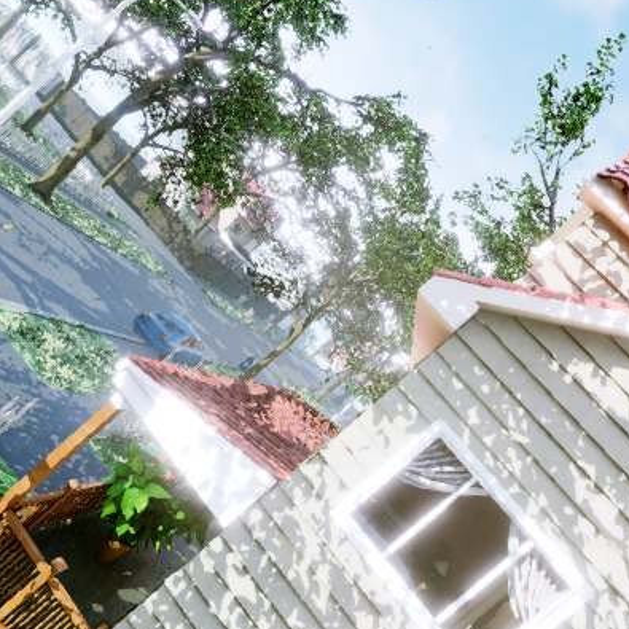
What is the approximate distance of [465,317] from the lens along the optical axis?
4.57 meters

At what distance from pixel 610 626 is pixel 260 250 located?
224 ft

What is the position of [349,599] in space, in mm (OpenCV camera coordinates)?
(327, 2668, 4507)

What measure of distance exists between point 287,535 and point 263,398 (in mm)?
4035

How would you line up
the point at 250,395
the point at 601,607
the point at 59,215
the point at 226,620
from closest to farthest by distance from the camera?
the point at 601,607 → the point at 226,620 → the point at 250,395 → the point at 59,215

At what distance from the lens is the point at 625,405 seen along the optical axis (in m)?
4.44

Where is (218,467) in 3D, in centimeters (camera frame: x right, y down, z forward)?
(-95, 155, 499)

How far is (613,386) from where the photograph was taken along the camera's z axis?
4.49m

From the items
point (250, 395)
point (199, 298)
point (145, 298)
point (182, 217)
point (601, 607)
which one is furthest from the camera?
point (182, 217)

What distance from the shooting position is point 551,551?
14.1 feet

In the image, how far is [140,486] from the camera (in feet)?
22.6

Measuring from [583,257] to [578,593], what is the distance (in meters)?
3.22

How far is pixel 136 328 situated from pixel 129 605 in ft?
39.5

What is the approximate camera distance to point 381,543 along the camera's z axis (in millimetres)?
5793

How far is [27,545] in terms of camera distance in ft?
17.5

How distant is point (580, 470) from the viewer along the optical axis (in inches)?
173

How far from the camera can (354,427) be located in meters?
4.82

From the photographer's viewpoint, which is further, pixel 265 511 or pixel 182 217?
pixel 182 217

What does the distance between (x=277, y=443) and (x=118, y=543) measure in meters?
3.19

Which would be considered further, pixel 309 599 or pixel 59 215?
pixel 59 215

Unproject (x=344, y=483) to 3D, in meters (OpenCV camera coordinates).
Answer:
(0.29, 1.63, 4.72)

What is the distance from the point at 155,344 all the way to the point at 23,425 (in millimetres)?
8626

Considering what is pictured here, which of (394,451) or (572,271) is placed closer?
(394,451)
